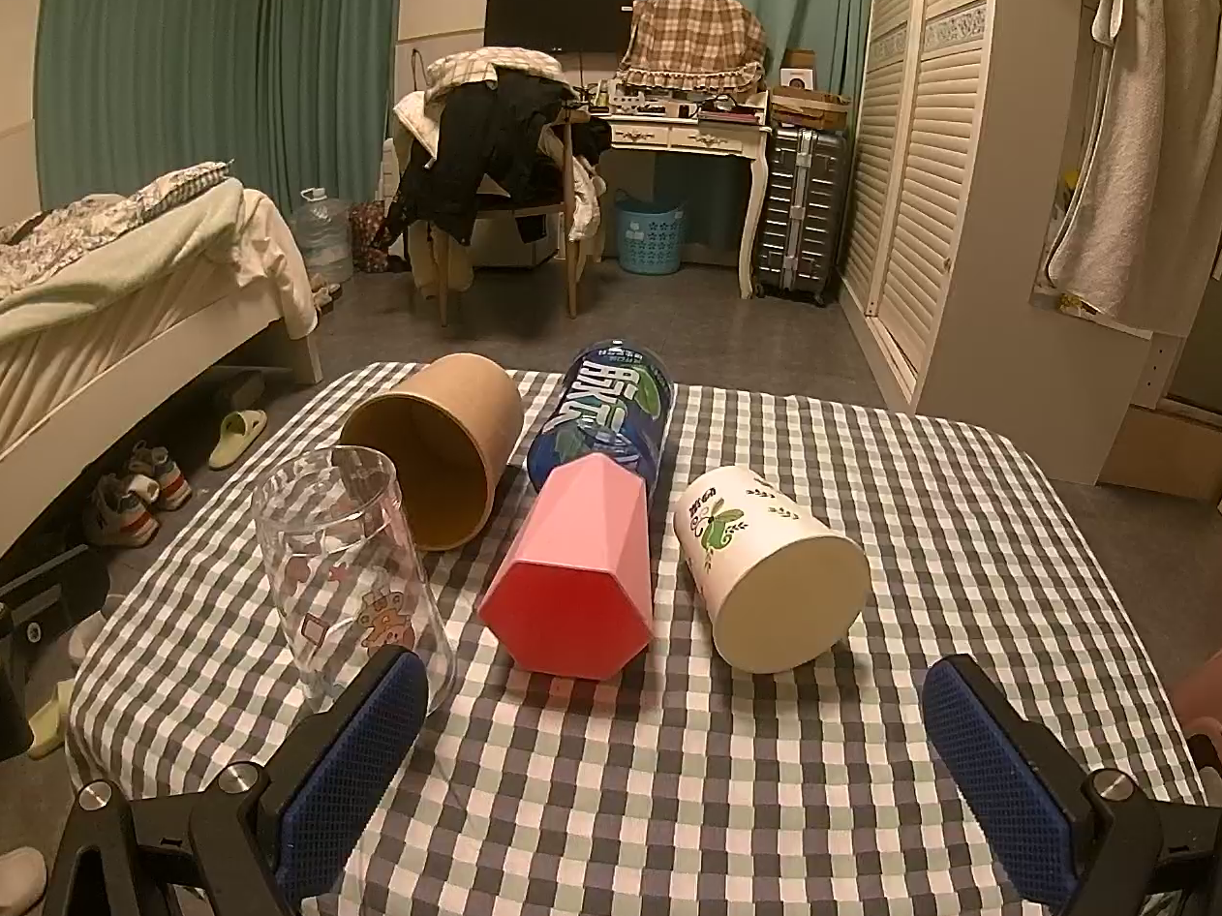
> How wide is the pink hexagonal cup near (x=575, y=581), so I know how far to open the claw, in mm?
approx. 59 mm
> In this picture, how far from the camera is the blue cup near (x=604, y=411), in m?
approx. 0.299 m
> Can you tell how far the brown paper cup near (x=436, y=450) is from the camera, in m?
approx. 0.346 m
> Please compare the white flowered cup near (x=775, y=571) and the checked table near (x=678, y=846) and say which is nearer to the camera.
the checked table
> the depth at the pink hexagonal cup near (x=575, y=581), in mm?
approx. 212 mm
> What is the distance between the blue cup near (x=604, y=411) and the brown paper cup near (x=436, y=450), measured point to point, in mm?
approx. 122 mm
